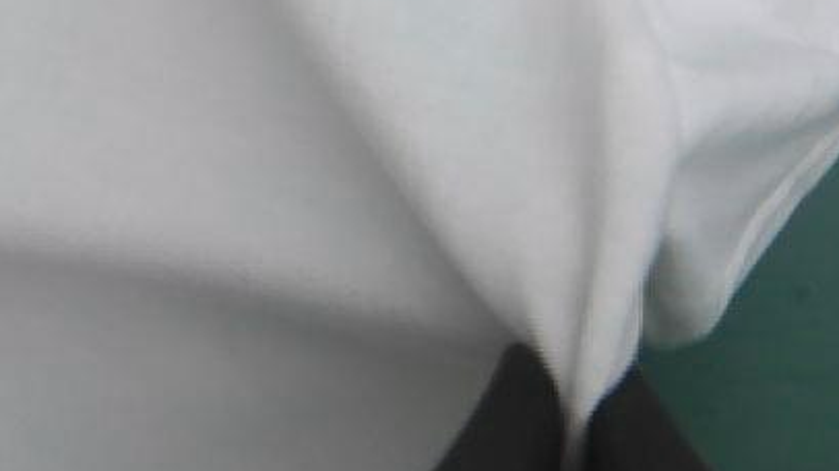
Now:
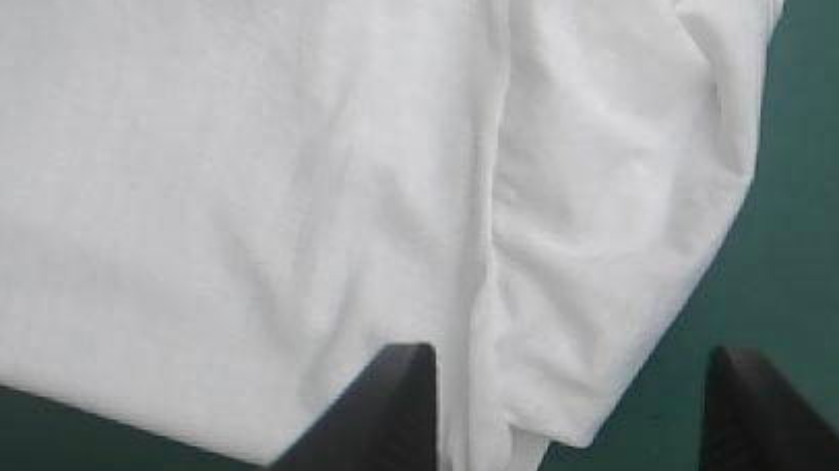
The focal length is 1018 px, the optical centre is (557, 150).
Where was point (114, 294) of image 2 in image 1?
out of view
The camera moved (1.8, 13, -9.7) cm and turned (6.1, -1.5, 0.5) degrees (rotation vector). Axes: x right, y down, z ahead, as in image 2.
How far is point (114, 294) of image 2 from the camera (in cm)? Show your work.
Same point in image 1: out of view, so can't triangulate
Depth ≈ 33.0 cm
